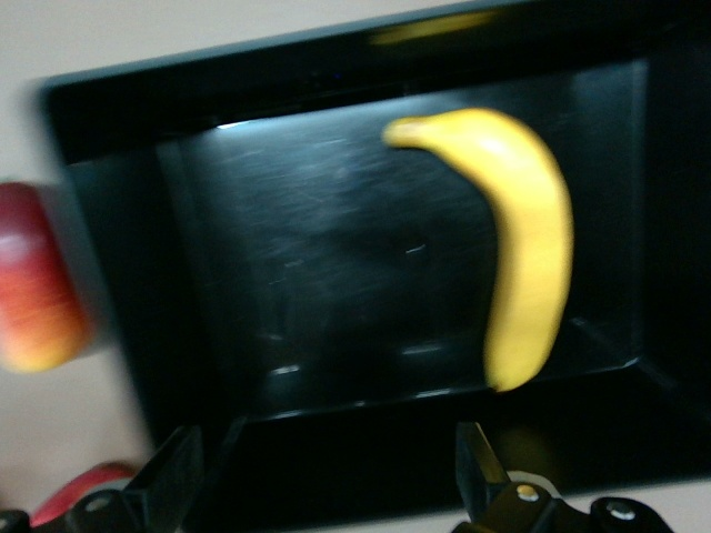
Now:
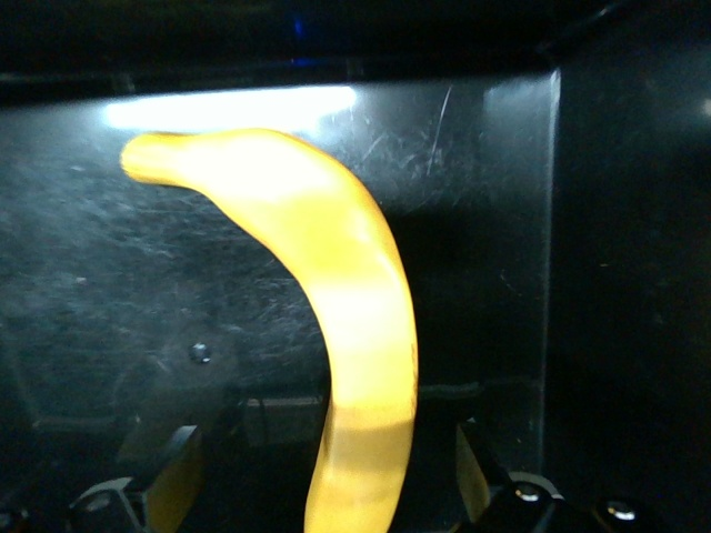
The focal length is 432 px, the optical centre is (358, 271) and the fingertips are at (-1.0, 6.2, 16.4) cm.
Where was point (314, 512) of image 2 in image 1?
[499, 345]
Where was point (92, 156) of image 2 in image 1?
[359, 135]
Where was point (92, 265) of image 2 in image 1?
[357, 201]
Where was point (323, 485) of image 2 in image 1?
[508, 321]
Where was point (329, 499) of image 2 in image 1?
[512, 330]
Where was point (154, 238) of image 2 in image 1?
[391, 182]
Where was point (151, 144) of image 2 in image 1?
[403, 124]
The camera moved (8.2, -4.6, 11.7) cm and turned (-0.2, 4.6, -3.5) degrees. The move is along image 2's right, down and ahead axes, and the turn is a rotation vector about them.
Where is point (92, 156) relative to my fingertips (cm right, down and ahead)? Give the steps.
Match in image 1: (359, 135)
Lens distortion: small
With the camera's turn undone = (359, 135) rotated by (0.2, -4.6, 3.5) degrees = (333, 132)
Parallax in x = 333 - 92 = 241 px
Pixels from centre = 333 - 358 = -25 px
Depth = (focal length * move right - pixels from centre * move ahead) / parallax = (432 * 8.2 - (-25) * 11.7) / 241 = (3542.4 - (-292.5)) / 241 = 3834.9 / 241 = 15.9 cm
Right of the camera = (x - centre x) * depth / focal length = (92 - 358) * 15.9 / 432 = -9.8 cm
Down from the camera = (y - centre y) * depth / focal length = (156 - 271) * 15.9 / 432 = -4.2 cm
Offset = (right, down, depth) - fingertips = (-9.8, -4.2, 15.9) - (-1.0, 6.2, 16.4) = (-8.8, -10.4, -0.5) cm
Between the fingers? no
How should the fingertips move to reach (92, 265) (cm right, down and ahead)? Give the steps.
Match in image 1: (357, 201)
Lens distortion: small
With the camera's turn undone = (357, 201) rotated by (0.2, -4.6, 3.5) degrees = (327, 198)
Parallax in x = 327 - 92 = 235 px
Pixels from centre = 327 - 358 = -31 px
Depth = (focal length * move right - pixels from centre * move ahead) / parallax = (432 * 8.2 - (-31) * 11.7) / 235 = (3542.4 - (-362.7)) / 235 = 3905.1 / 235 = 16.6 cm
Right of the camera = (x - centre x) * depth / focal length = (92 - 358) * 16.6 / 432 = -10.2 cm
Down from the camera = (y - centre y) * depth / focal length = (265 - 271) * 16.6 / 432 = -0.2 cm
Offset = (right, down, depth) - fingertips = (-10.2, -0.2, 16.6) - (-1.0, 6.2, 16.4) = (-9.2, -6.4, 0.2) cm
Between the fingers? no
